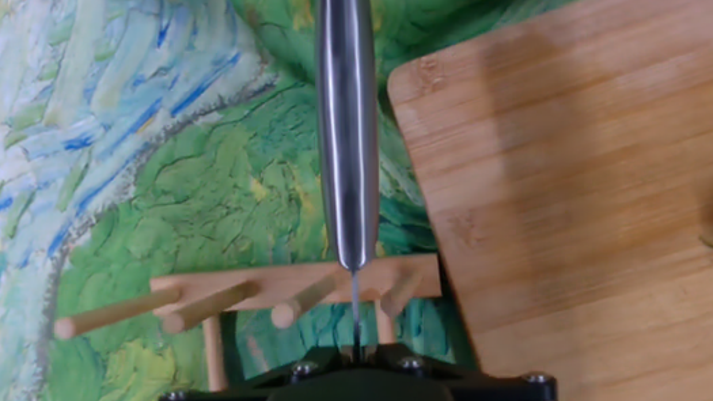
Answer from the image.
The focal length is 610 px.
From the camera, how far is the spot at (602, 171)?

Maybe 11.5 inches.

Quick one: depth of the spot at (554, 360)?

The depth is 11.8 inches.

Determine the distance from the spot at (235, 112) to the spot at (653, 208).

8.6 inches or so.

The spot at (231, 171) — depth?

13.4 inches from the camera.

